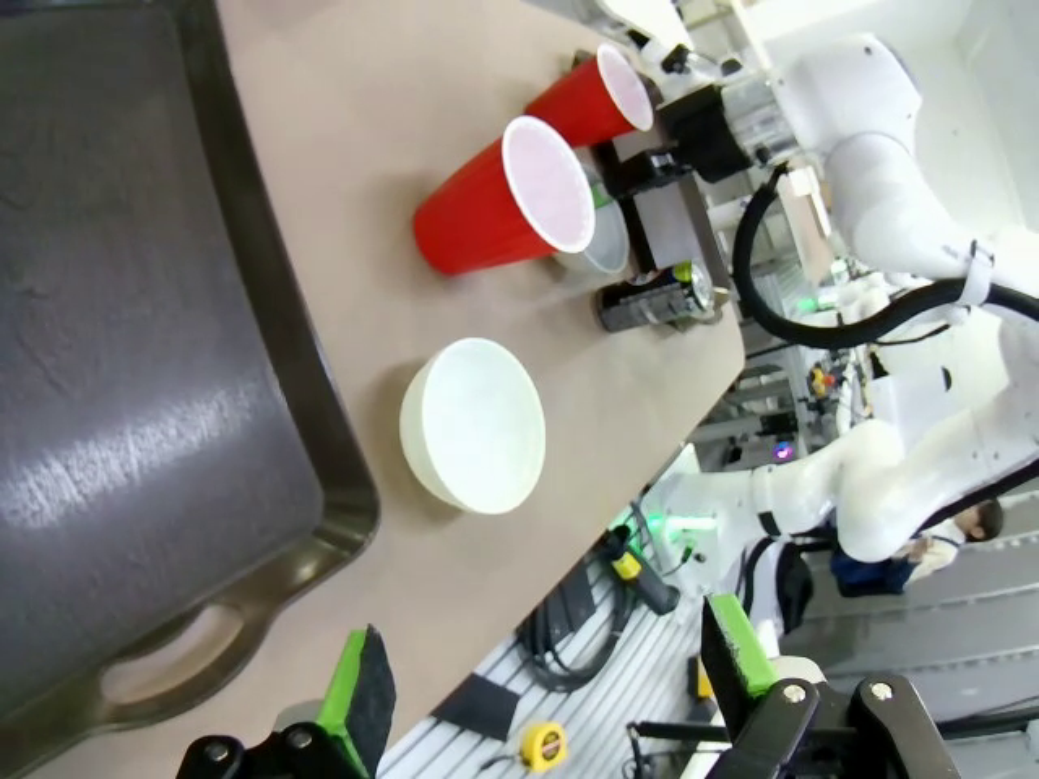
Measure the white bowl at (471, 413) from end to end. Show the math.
True span ≈ 10.8 cm
Endpoints: (472, 338), (472, 510)
Apparent span = 510 - 338 = 172 px
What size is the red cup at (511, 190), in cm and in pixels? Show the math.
True span ≈ 12.2 cm
Endpoints: (419, 208), (585, 177)
Apparent span = √((585 - 419)² + (208 - 177)²) = 169 px
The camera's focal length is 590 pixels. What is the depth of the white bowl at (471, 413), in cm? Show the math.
Distance from the camera = focal length × true span / apparent span = 590 × 10.8 / 172 = 37.0 cm
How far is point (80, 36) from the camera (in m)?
0.218
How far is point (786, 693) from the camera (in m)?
0.084
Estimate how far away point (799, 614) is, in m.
2.372
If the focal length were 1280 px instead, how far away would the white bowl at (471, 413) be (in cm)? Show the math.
Distance from the camera = focal length × true span / apparent span = 1280 × 10.8 / 172 = 80.4 cm
